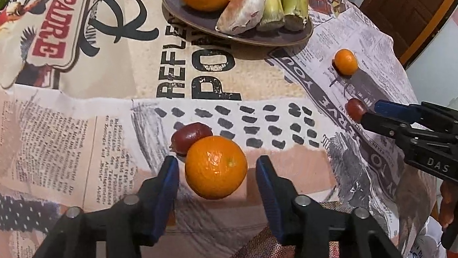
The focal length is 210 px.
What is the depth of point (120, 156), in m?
0.13
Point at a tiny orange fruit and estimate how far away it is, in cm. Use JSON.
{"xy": [215, 164], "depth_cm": 10.5}
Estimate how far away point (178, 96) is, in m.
0.17
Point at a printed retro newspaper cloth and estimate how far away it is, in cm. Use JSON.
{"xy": [83, 73], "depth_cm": 16.2}
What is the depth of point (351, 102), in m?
0.19
